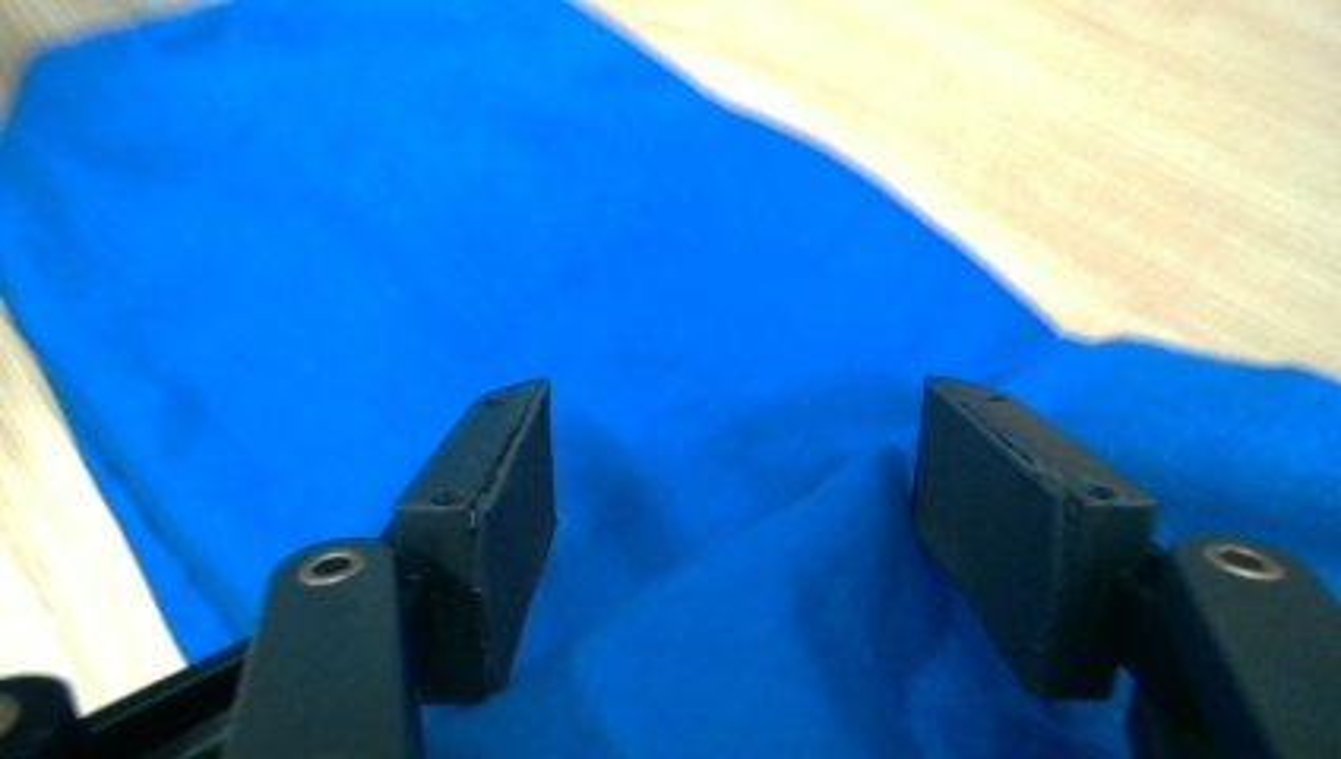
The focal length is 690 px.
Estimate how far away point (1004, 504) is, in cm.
7.6
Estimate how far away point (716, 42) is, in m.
0.172
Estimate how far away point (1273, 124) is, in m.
0.158
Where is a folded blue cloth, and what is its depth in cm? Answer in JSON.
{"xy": [475, 270], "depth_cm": 12.5}
